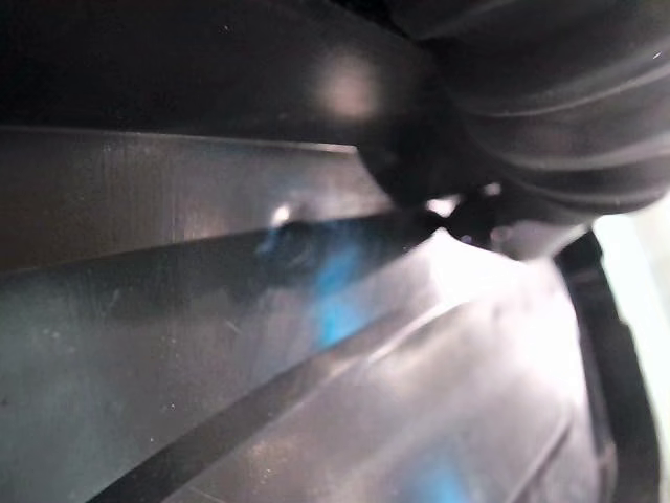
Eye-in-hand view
[request] Pixel (x=121, y=109) to pixel (x=149, y=417), how far? In mm, please. Leave out the unit.
[reply] 65
[request] From the camera, how far is pixel (x=90, y=255)? In mm, please. Leave out the unit.
[reply] 66
[request] Quick one: depth of pixel (x=149, y=417)? In mm, please. Leave out the unit.
[reply] 68
[request] If you stretched a string from pixel (x=84, y=133) straight to pixel (x=90, y=255), how long would it be? In mm, please. Leave out the unit.
[reply] 26
[request] distance from camera to pixel (x=370, y=93)? In mm, please. Leave out the unit.
[reply] 66
[request] Estimate the camera's range to pixel (x=121, y=109). In mm, please. Leave out the unit.
[reply] 64
[request] does pixel (x=201, y=100) exceed 100 mm in distance from the camera
Write 1 for yes and 0 for no.
[reply] 0
